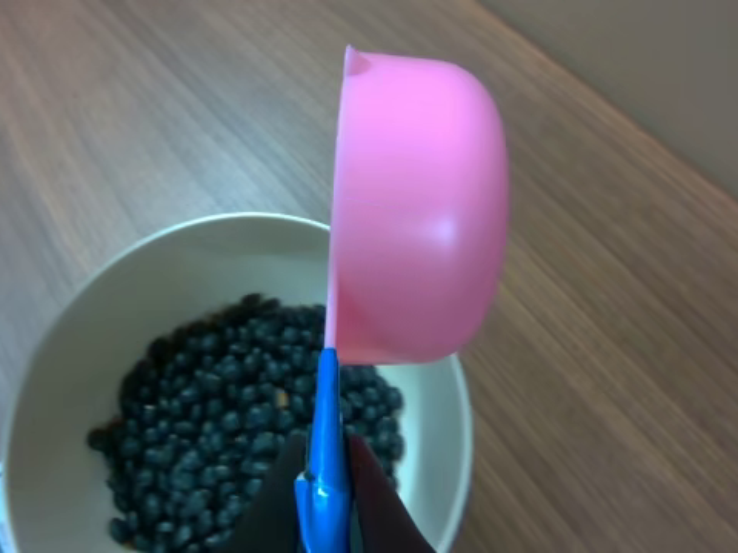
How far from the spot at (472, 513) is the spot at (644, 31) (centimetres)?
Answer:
31.5 centimeters
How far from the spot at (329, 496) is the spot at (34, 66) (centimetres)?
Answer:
46.0 centimeters
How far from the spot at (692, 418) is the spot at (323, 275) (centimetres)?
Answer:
21.6 centimeters
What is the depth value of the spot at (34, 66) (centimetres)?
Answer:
38.3 centimeters
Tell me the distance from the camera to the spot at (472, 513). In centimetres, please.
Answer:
25.9 centimeters
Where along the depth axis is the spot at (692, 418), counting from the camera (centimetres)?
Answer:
28.2 centimeters
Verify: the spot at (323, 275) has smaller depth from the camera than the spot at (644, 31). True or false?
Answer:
True
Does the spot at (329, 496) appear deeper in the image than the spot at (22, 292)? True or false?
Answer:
False
